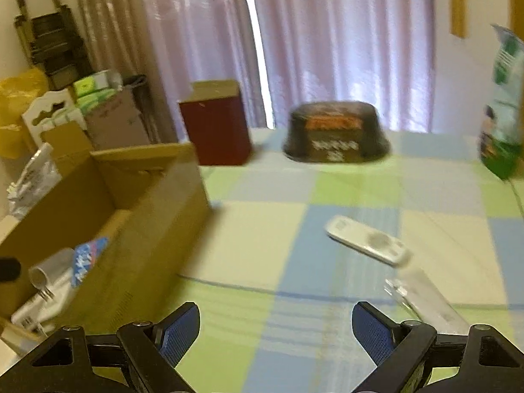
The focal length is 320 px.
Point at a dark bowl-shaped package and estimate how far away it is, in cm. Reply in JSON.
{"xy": [325, 131], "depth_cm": 55.8}
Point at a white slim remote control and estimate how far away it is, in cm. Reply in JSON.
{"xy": [353, 234], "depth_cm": 42.0}
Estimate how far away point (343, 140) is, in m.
0.557
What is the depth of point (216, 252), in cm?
44.9
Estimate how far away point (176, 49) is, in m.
1.427
